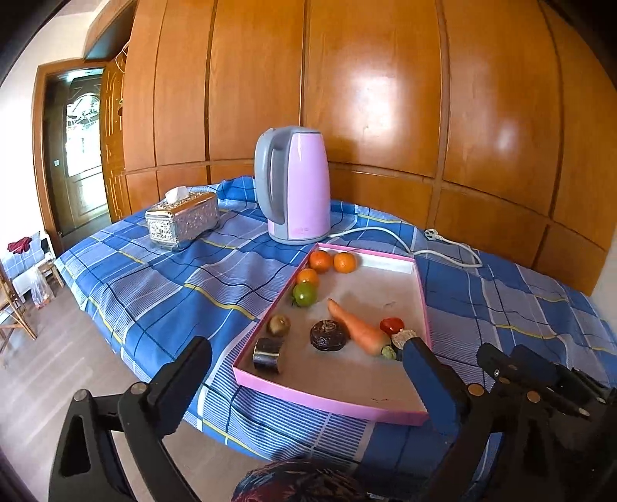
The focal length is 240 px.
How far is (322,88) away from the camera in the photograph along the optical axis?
20.29 inches

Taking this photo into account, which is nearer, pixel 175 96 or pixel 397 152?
pixel 397 152

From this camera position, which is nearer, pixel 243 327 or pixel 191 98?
pixel 243 327

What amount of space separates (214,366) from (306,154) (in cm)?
39.1

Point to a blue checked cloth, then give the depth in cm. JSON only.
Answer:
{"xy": [162, 278], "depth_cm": 38.8}

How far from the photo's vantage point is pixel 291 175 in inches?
16.98

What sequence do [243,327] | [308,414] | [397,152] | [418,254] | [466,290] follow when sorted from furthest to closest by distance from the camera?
[397,152] > [418,254] > [466,290] > [243,327] > [308,414]

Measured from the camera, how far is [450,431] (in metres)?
0.057

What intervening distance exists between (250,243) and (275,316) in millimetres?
277

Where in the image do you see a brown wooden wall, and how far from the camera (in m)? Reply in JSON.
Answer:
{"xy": [370, 97], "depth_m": 0.484}

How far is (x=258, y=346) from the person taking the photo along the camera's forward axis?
8.68 inches

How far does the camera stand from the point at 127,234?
1.910ft

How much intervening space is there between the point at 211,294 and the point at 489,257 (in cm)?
65.2

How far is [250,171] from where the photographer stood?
2.419 feet

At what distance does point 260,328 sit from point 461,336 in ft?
0.912

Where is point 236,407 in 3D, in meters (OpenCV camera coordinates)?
(-0.070, 0.138, 0.200)

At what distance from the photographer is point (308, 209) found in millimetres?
472

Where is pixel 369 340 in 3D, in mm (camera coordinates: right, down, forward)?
(68, 77, 242)

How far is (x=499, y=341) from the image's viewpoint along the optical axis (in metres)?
0.264
